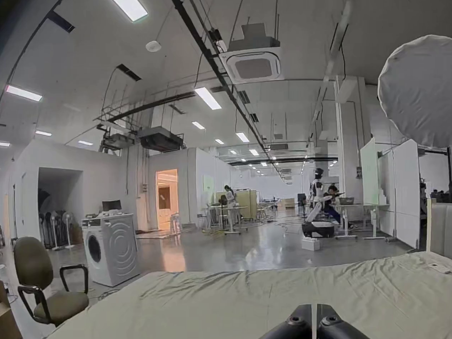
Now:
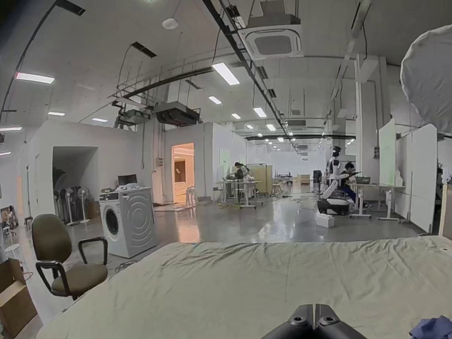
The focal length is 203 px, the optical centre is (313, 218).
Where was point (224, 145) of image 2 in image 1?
[208, 171]
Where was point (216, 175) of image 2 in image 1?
[200, 202]
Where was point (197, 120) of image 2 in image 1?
[180, 146]
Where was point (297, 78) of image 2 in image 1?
[279, 102]
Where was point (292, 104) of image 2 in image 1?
[274, 128]
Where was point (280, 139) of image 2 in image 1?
[263, 164]
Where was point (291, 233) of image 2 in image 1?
[278, 258]
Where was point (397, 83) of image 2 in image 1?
[375, 101]
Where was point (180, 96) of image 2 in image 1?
[164, 121]
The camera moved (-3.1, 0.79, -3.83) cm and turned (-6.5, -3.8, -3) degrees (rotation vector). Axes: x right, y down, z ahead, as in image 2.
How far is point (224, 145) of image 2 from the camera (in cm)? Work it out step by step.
Same point in image 1: (208, 171)
Lens distortion: too large to triangulate
Depth by eye ≈ 707.3 cm
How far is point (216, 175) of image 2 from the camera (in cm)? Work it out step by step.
Same point in image 1: (200, 202)
Lens distortion: too large to triangulate
Depth by eye ≈ 669.6 cm
